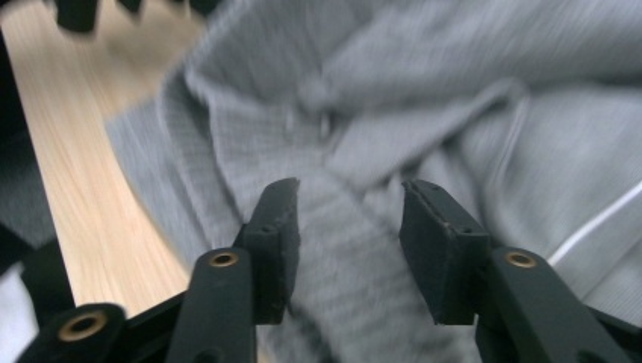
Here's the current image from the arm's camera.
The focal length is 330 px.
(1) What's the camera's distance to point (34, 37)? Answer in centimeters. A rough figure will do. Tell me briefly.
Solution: Approximately 29 centimetres.
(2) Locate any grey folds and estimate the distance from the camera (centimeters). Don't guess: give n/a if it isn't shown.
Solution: (424, 99), 18 centimetres
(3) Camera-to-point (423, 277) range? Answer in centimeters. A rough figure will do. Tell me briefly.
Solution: Roughly 9 centimetres.
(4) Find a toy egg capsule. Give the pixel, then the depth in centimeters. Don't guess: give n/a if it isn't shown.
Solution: n/a
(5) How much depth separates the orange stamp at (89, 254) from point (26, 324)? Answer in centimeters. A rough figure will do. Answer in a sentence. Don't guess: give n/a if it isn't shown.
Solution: n/a
